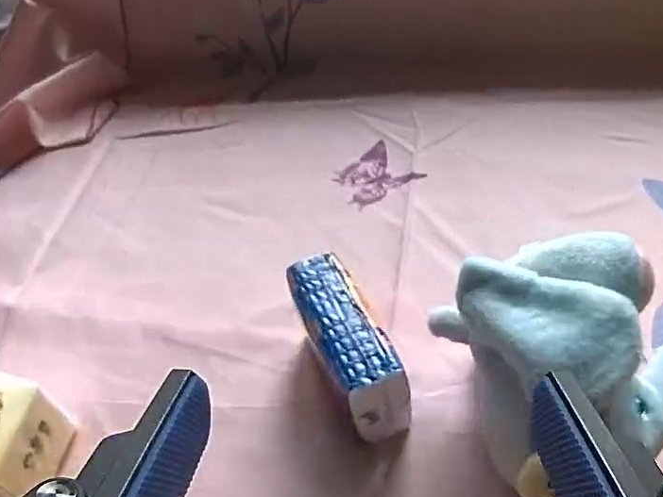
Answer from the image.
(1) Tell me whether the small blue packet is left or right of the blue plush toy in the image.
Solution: Left.
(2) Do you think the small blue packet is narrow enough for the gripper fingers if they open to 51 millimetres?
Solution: Yes.
